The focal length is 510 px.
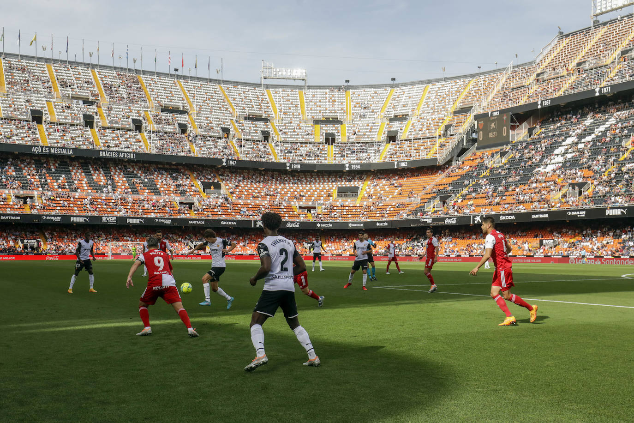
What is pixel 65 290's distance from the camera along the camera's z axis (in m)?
19.9

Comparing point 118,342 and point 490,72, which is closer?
point 118,342

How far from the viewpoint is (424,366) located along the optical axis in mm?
7660

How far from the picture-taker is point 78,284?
74.7ft

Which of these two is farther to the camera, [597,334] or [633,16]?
[633,16]

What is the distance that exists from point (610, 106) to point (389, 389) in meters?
58.9

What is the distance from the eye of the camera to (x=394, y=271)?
1296 inches

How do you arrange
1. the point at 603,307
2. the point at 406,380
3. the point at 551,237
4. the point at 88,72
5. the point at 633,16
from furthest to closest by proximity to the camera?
1. the point at 88,72
2. the point at 633,16
3. the point at 551,237
4. the point at 603,307
5. the point at 406,380

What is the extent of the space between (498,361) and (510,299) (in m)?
3.95

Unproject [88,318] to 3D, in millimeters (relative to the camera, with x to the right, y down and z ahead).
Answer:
(-5721, 2678, 12828)

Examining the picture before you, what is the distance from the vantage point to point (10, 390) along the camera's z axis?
21.1 ft

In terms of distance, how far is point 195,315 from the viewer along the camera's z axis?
44.2 feet

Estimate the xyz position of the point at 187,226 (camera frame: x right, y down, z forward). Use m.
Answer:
(-16.51, 1.97, 65.25)

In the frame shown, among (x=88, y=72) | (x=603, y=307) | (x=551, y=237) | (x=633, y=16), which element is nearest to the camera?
(x=603, y=307)

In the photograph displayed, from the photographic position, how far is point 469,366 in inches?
299

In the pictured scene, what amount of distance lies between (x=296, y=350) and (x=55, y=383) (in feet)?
12.4

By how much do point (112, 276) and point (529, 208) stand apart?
1614 inches

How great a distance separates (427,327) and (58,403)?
7643mm

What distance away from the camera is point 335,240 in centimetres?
6938

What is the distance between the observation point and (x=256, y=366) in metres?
7.28

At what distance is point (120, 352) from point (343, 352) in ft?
12.5

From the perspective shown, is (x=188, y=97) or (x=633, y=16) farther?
(x=188, y=97)

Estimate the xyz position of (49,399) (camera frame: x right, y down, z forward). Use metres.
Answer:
(-3.18, 2.23, 6.08)
